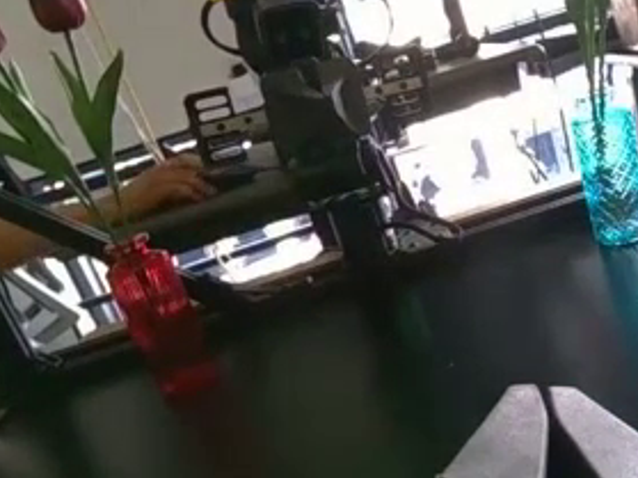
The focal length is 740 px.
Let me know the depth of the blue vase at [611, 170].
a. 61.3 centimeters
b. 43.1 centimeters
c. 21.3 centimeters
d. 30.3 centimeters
a. 61.3 centimeters
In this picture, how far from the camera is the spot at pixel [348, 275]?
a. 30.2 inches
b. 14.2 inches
a. 30.2 inches
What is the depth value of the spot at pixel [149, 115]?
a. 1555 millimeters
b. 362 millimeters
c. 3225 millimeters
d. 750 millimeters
c. 3225 millimeters
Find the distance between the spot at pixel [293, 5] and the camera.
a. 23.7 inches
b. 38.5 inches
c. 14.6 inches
a. 23.7 inches
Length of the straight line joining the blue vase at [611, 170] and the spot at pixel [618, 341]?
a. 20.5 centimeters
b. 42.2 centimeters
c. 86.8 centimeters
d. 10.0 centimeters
a. 20.5 centimeters
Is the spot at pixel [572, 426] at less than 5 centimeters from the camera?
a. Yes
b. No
b. No
